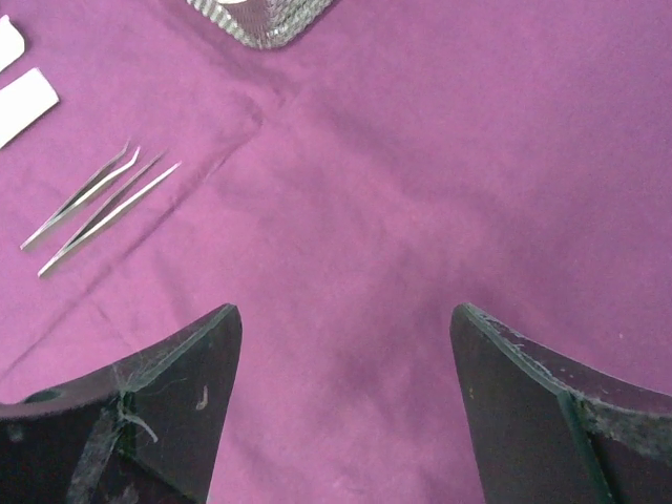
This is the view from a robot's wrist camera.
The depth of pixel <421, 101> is 31.9 centimeters.
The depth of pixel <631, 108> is 29.0 centimeters.
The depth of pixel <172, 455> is 9.4 centimeters.
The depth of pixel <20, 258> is 34.9 centimeters.
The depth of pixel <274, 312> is 30.1 centimeters.
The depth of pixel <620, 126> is 28.8 centimeters.
